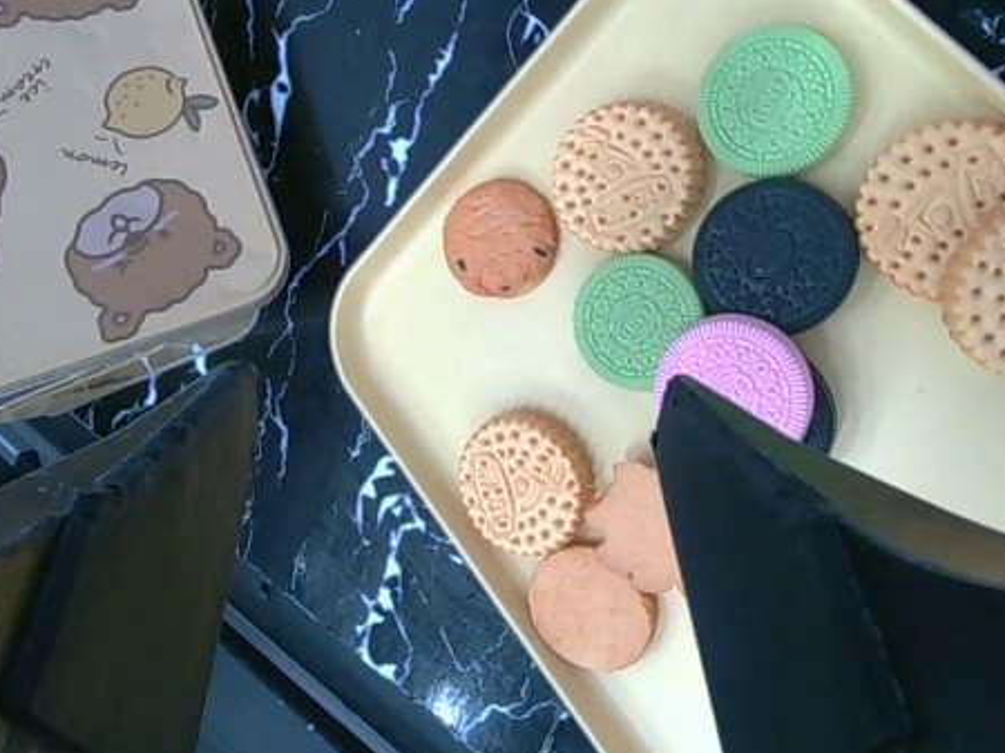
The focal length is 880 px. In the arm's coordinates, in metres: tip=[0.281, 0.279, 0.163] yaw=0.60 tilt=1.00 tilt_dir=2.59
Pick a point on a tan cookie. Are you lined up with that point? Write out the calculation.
Tan cookie: pixel (927, 191)
Where the gripper would land, going straight down: (685, 345)
Error right in the image ≈ 0.063 m
Error up in the image ≈ 0.041 m
Image right, in the arm's axes = (cos(yaw), sin(yaw)) = (cos(0.60), sin(0.60)) = (0.825, 0.565)
Image up, in the arm's axes = (-sin(yaw), cos(yaw)) = (-0.565, 0.825)
Move = error right · image right + error up · image up = 0.063 · (0.825, 0.565) + 0.041 · (-0.565, 0.825) = (0.029, 0.069) m
New position = tip + move = (0.281, 0.279) + (0.029, 0.069) = (0.310, 0.348) m
Distance to move = √(0.029² + 0.069²) = 0.075 m
Lined up (within 0.02 m)? 0.075 ≥ 0.02, so no
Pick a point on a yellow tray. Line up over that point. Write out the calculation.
Yellow tray: pixel (432, 358)
Where the gripper would land, going straight down: (685, 345)
Error right in the image ≈ -0.101 m
Error up in the image ≈ -0.010 m
Image right, in the arm's axes = (cos(yaw), sin(yaw)) = (cos(0.60), sin(0.60)) = (0.825, 0.565)
Image up, in the arm's axes = (-sin(yaw), cos(yaw)) = (-0.565, 0.825)
Move = error right · image right + error up · image up = -0.101 · (0.825, 0.565) + (-0.010) · (-0.565, 0.825) = (-0.078, -0.065) m
New position = tip + move = (0.281, 0.279) + (-0.078, -0.065) = (0.203, 0.214) m
Distance to move = √((-0.078)² + (-0.065)²) = 0.102 m
Lined up to begin with (within 0.02 m)? 0.102 ≥ 0.02, so no
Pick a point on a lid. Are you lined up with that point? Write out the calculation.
Lid: pixel (14, 56)
Where the gripper would land, going straight down: (685, 345)
Error right in the image ≈ -0.233 m
Error up in the image ≈ 0.105 m
Image right, in the arm's axes = (cos(yaw), sin(yaw)) = (cos(0.60), sin(0.60)) = (0.825, 0.565)
Image up, in the arm's axes = (-sin(yaw), cos(yaw)) = (-0.565, 0.825)
Move = error right · image right + error up · image up = -0.233 · (0.825, 0.565) + 0.105 · (-0.565, 0.825) = (-0.252, -0.045) m
New position = tip + move = (0.281, 0.279) + (-0.252, -0.045) = (0.029, 0.234) m
Distance to move = √((-0.252)² + (-0.045)²) = 0.256 m
Lined up (within 0.02 m)? 0.256 ≥ 0.02, so no
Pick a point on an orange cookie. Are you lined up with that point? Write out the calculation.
Orange cookie: pixel (525, 470)
Where the gripper would land, going straight down: (685, 345)
Error right in the image ≈ -0.059 m
Error up in the image ≈ -0.045 m
Image right, in the arm's axes = (cos(yaw), sin(yaw)) = (cos(0.60), sin(0.60)) = (0.825, 0.565)
Image up, in the arm's axes = (-sin(yaw), cos(yaw)) = (-0.565, 0.825)
Move = error right · image right + error up · image up = -0.059 · (0.825, 0.565) + (-0.045) · (-0.565, 0.825) = (-0.023, -0.070) m
New position = tip + move = (0.281, 0.279) + (-0.023, -0.070) = (0.258, 0.209) m
Distance to move = √((-0.023)² + (-0.070)²) = 0.074 m
Lined up (within 0.02 m)? 0.074 ≥ 0.02, so no
